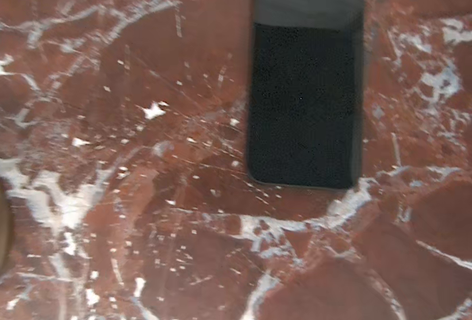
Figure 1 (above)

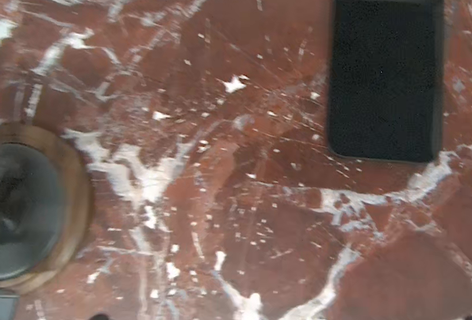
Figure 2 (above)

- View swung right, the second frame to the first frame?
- Yes
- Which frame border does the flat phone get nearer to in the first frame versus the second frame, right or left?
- Left
